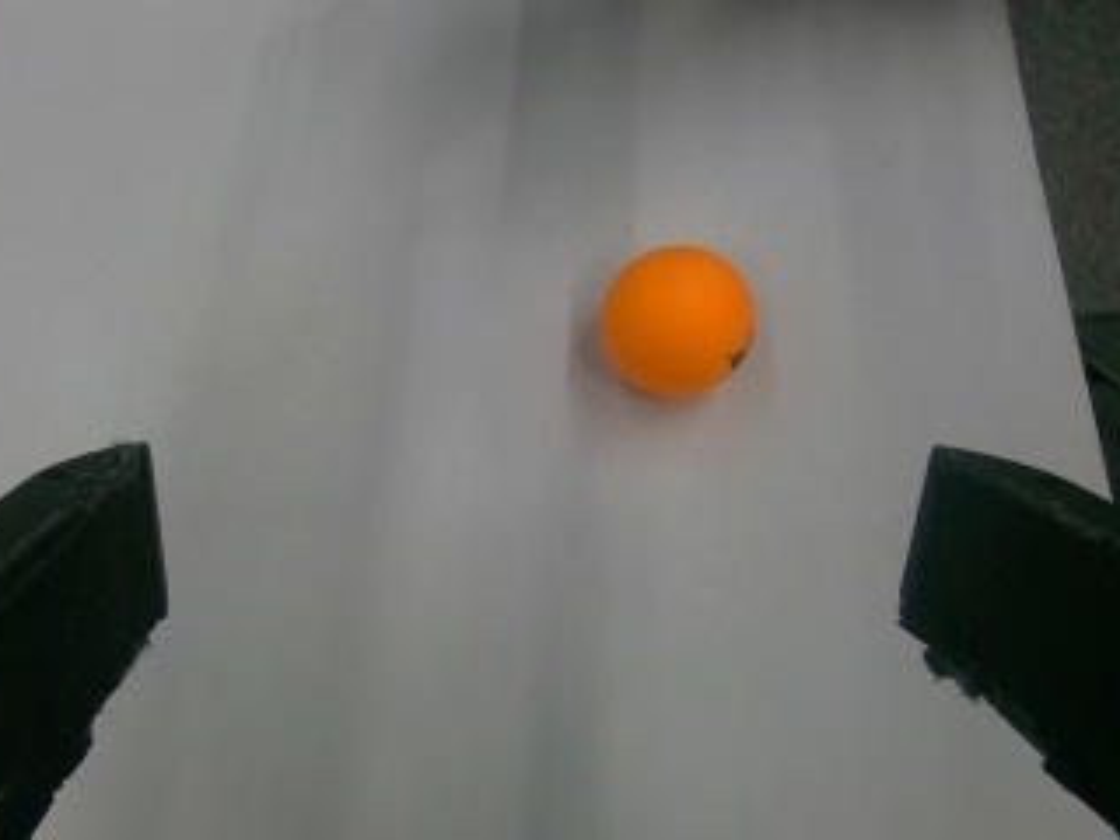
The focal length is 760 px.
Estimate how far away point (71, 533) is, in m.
0.068
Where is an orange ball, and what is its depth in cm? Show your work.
Position in the image: (680, 302)
Edges: (603, 322), (754, 322)
Span in pixels = 754 − 603 = 151 px
Real span ≈ 3.8 cm
Distance from the camera = focal length × real span ÷ span in pixels = 760 × 3.8 ÷ 151 = 19.1 cm
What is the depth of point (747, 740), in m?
0.184
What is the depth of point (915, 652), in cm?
18.6
